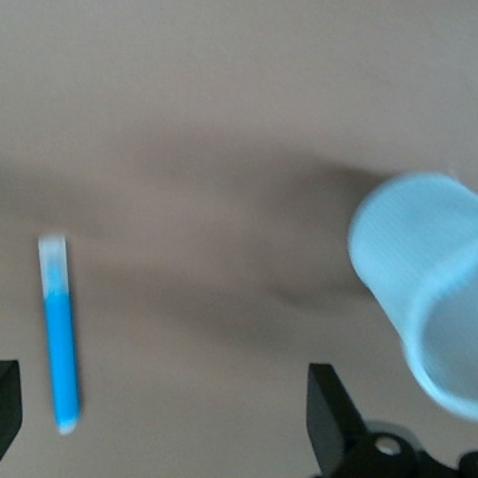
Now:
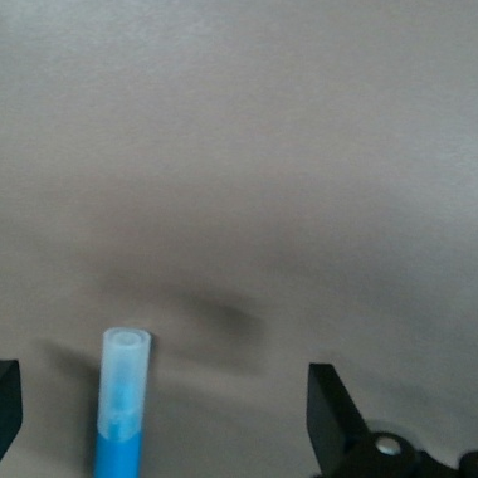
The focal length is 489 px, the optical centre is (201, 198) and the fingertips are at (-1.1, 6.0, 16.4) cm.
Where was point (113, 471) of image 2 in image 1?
[55, 315]
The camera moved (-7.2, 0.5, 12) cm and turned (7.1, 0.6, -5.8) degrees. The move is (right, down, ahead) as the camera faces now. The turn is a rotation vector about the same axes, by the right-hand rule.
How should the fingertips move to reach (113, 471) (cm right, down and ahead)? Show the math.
Match in image 1: (55, 315)
Lens distortion: small
Corrected for the turn = (55, 315) rotated by (-7.1, -0.6, 5.8) degrees = (29, 365)
Parallax in y = 365 − 471 = -106 px
Pixels from centre = 365 − 198 = 167 px
Depth = (focal length × move down − pixels from centre × move ahead) / parallax = (489 × 0.5 − 167 × 12) / (-106) = (244.5 − 2004) / (-106) = -1759.5 / (-106) = 16.6 cm
Right of the camera = (x − centre x) × depth / focal length = (113 − 201) × 16.6 / 489 = -3.0 cm
Down from the camera = (y − centre y) × depth / focal length = (471 − 198) × 16.6 / 489 = 9.3 cm
From the fingertips = (right, down, depth) − fingertips = (-3.0, 9.3, 16.6) − (-1.1, 6.0, 16.4) = (-1.9, 3.3, 0.2) cm
Would the fingertips close on that exact spot? no
